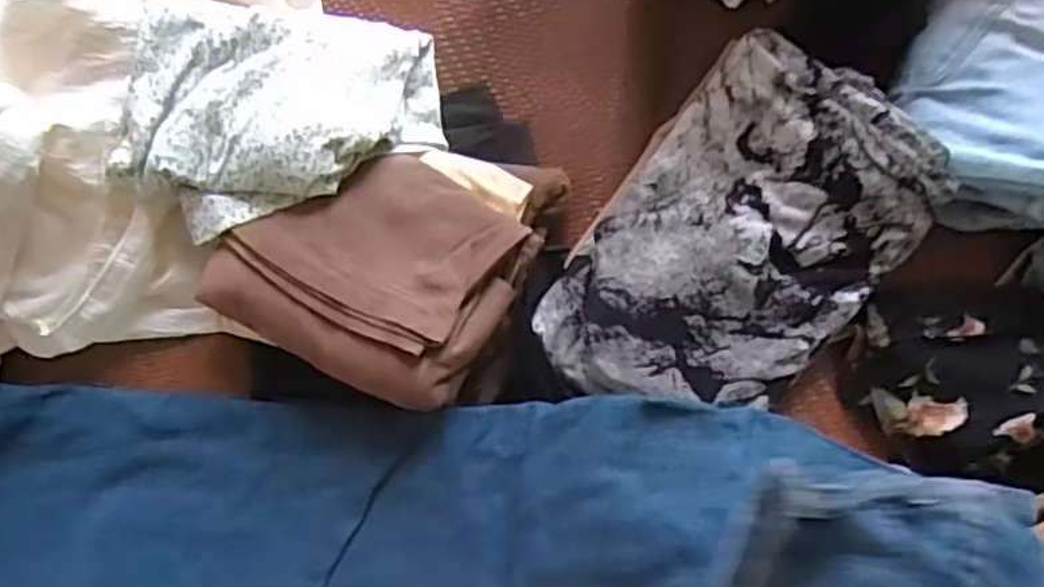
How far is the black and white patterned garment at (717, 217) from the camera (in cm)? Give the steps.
Edge pixels: (854, 71), (585, 394)
True size ~ 27.5 cm
Size in the image = sqrt((854 - 585)**2 + (394 - 71)**2) = 420 px
Focal length ~ 810 px
Depth = focal length * true size / size in the image = 810 * 27.5 / 420 = 53.0 cm
